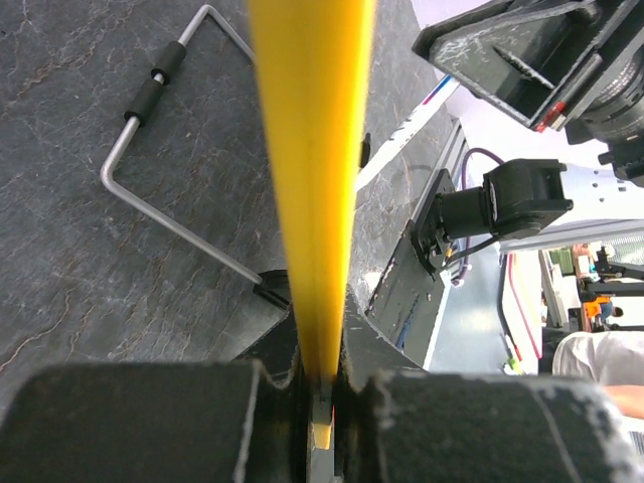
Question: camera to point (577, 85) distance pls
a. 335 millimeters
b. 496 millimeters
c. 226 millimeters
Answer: c

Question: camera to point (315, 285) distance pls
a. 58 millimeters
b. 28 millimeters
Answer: a

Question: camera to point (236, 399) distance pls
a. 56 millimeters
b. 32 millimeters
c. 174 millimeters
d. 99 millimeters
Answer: b

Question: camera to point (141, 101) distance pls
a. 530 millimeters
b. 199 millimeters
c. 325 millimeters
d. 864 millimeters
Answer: b

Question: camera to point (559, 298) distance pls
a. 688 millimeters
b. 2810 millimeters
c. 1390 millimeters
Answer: c

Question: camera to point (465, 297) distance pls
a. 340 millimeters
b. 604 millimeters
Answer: b

